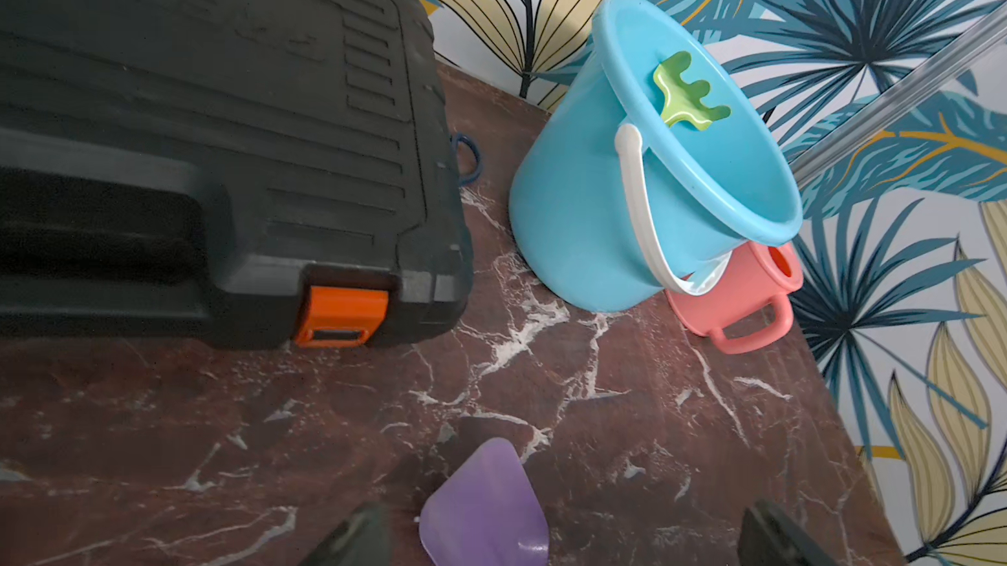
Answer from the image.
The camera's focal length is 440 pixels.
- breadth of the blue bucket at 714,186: 0.249m
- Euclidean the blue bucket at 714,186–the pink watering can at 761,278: 0.220m
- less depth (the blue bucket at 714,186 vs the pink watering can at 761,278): The blue bucket
